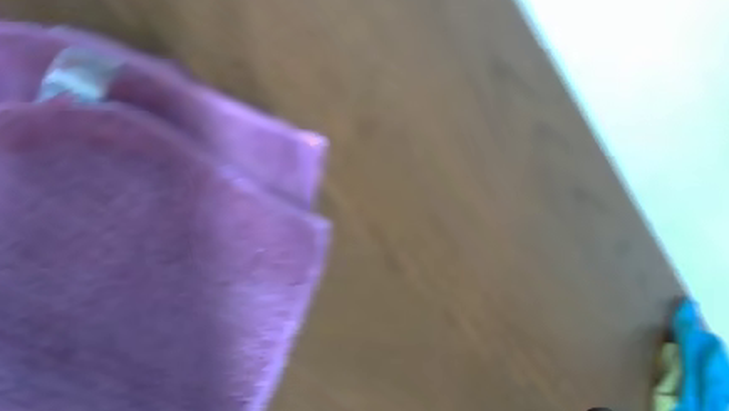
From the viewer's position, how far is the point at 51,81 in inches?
7.41

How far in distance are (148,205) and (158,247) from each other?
1.7 cm

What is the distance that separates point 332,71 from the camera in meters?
0.393

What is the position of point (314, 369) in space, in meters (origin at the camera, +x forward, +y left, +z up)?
(0.347, 0.033, -0.107)

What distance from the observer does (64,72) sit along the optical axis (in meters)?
0.190

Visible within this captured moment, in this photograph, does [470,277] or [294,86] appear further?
[470,277]

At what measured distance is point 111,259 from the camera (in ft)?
0.664

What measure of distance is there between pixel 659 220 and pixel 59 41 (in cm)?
83.4

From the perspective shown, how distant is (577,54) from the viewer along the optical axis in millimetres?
649

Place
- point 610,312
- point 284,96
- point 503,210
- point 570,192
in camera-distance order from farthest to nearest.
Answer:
point 610,312 > point 570,192 > point 503,210 > point 284,96

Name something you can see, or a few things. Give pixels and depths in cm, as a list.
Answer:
- purple cloth [93,311]: 19.7 cm

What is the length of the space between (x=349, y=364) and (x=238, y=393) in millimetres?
151

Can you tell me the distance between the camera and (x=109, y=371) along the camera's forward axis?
19.8 centimetres

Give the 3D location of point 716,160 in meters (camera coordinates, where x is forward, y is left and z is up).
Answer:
(0.711, -0.430, 0.054)

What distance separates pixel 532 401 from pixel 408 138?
29.1cm

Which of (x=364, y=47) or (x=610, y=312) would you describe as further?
(x=610, y=312)

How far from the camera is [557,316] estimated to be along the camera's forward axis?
591 millimetres

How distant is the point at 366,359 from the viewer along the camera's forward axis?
0.382 m
